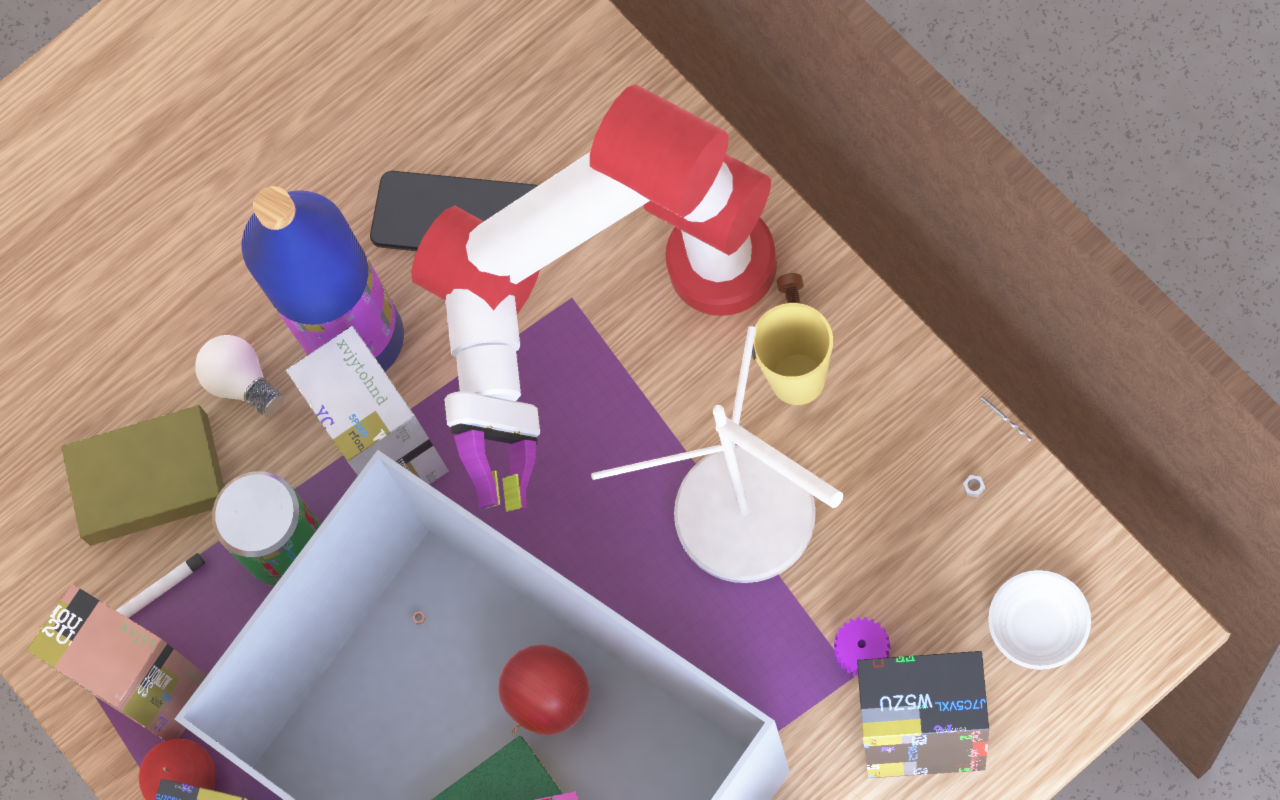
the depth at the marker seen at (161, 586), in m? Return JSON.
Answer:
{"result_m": 2.28}
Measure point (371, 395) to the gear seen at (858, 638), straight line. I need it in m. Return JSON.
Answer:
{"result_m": 0.45}
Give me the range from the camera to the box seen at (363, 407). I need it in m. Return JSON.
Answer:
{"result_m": 2.15}
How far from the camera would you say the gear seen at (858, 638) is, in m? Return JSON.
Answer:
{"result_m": 2.18}
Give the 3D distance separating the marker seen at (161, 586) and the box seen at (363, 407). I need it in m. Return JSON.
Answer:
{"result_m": 0.27}
